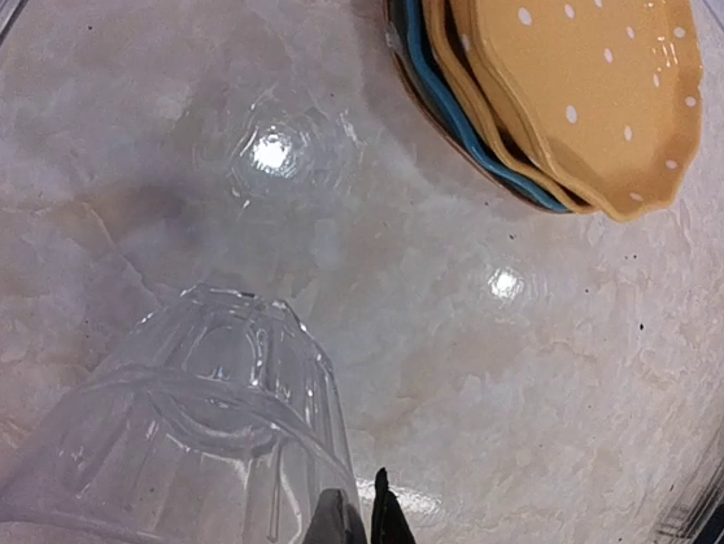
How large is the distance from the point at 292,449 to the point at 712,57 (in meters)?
0.463

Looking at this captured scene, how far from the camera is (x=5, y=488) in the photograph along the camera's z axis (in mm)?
192

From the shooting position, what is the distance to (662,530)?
406 mm

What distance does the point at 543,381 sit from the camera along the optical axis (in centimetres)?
28.6

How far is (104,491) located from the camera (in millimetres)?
207

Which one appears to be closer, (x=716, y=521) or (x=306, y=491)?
(x=306, y=491)

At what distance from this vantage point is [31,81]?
0.166 metres

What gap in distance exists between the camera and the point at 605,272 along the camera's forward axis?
28.6 cm

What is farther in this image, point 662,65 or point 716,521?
point 716,521

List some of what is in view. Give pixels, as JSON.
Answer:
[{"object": "clear glass", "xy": [179, 438]}]

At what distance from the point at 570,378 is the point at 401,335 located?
13.9 cm

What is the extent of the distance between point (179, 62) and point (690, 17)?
291 mm

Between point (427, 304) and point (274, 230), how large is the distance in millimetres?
92

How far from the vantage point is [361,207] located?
0.227 meters

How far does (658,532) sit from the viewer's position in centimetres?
40.5

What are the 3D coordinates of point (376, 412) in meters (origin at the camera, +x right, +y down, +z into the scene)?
(0.009, 0.079, 0.251)

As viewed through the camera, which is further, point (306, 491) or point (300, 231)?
point (306, 491)

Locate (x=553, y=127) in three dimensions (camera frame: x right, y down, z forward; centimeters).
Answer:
(7.8, -5.9, 17.0)
